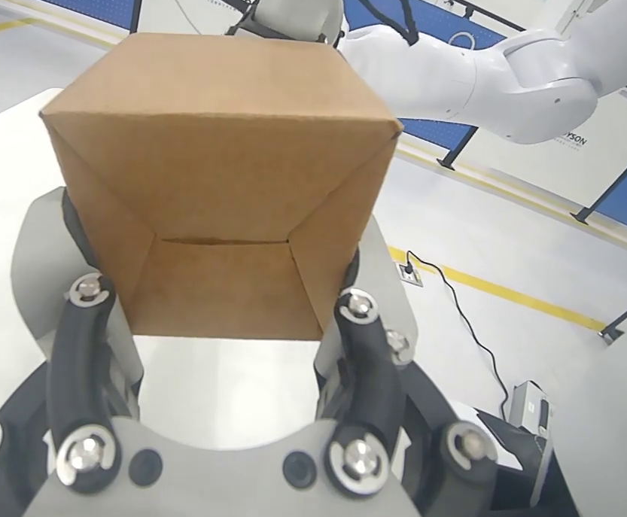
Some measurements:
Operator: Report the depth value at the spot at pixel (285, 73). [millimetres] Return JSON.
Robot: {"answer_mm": 100}
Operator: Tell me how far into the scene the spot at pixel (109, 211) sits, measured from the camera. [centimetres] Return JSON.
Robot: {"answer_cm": 9.0}
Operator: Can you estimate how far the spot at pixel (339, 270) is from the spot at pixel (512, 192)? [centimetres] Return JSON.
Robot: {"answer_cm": 392.1}
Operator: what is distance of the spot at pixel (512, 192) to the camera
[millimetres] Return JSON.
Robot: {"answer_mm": 3577}
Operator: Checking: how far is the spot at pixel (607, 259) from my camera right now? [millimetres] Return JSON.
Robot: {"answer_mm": 3171}
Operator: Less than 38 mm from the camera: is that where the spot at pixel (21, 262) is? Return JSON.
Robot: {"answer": false}
